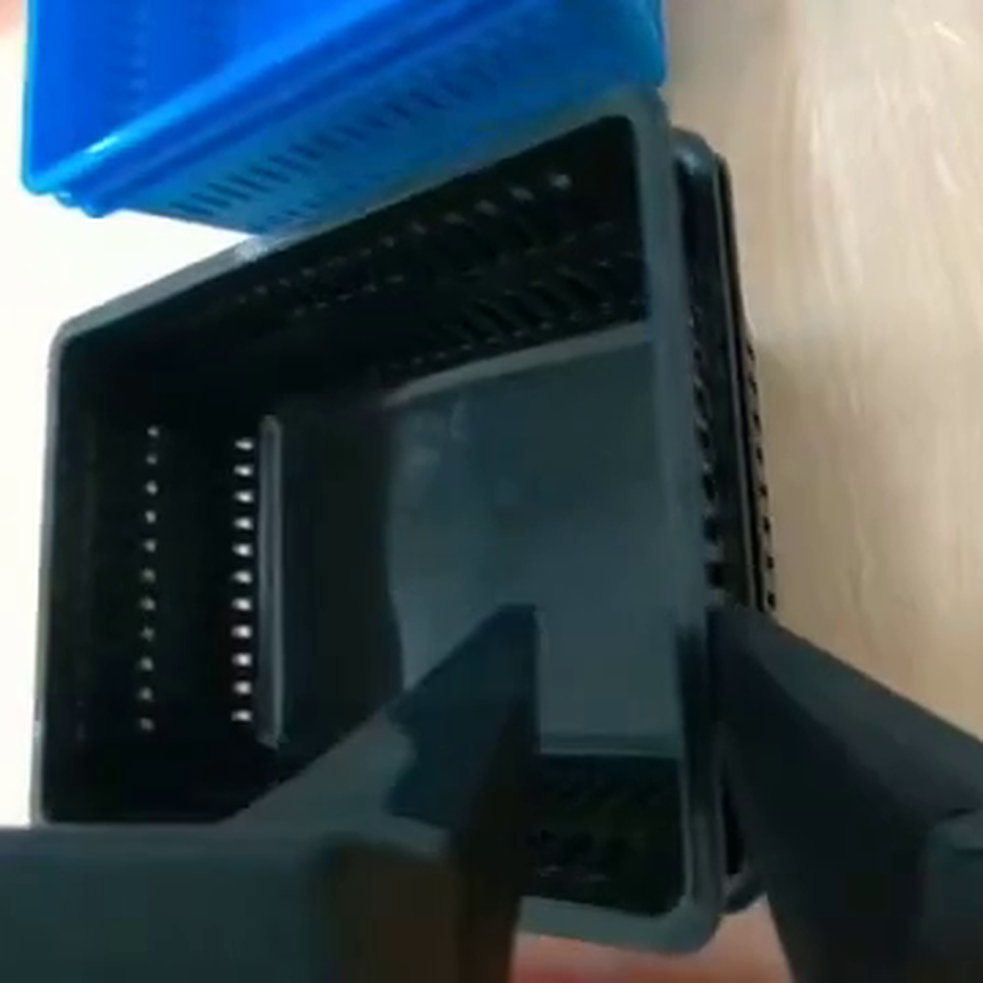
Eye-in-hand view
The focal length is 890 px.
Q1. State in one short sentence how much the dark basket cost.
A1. The photo can't show what the dark basket cost.

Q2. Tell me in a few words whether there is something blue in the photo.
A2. Yes, there is.

Q3. Is the fingertip distance to the top black basket @ (375, 547) shorter than 220 millimeters? Write 1 for yes and 0 for no.
A3. 1

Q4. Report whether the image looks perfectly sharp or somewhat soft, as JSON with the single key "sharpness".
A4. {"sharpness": "somewhat soft"}

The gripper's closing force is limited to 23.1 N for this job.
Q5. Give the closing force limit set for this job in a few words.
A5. 23.1 N

